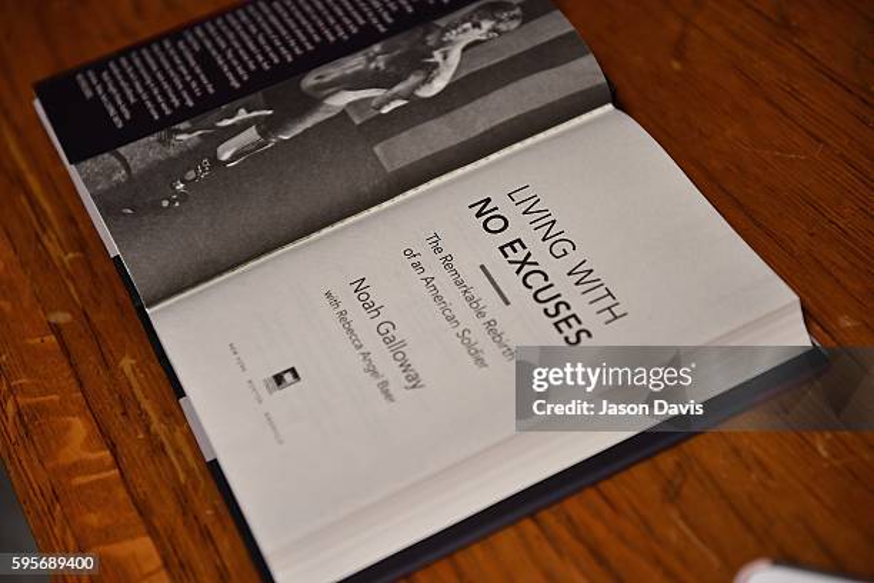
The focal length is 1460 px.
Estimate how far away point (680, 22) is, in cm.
68.0
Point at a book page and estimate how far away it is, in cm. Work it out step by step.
Location: (449, 329)
Edge pixels: (209, 437), (711, 209)
Apparent size = √((711 - 209)² + (437 - 209)²) = 551 px
Actual size ≈ 22.0 cm
Distance = focal length × actual size / apparent size = 1460 × 22.0 / 551 = 58.3 cm
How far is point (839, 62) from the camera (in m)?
0.66
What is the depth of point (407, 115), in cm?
62.8
